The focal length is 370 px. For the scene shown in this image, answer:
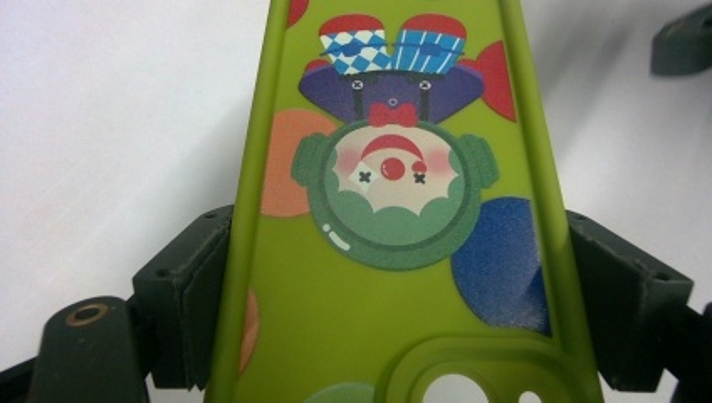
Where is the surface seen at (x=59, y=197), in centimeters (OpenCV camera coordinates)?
(-14.1, -0.2, 17.2)

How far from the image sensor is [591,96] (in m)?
0.205

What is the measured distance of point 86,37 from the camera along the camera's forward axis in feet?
0.672

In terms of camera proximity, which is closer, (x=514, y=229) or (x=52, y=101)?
(x=514, y=229)

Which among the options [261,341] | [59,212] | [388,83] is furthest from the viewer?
[59,212]

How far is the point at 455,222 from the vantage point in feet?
0.248

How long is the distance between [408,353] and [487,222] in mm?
31

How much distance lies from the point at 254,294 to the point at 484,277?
0.045 meters

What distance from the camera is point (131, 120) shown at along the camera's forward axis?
188 millimetres

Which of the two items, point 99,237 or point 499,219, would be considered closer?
point 499,219

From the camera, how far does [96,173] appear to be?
0.579 feet

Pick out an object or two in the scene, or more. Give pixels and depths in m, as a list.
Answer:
- green case [395,277]: 0.072 m

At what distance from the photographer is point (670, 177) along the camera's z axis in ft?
0.622

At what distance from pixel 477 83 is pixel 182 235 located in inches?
2.98

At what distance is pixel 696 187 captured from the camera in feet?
0.617

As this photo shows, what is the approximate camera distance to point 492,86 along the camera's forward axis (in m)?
0.088

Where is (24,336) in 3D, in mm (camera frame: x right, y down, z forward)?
(-138, 56, 150)

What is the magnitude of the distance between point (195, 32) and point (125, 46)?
39 millimetres
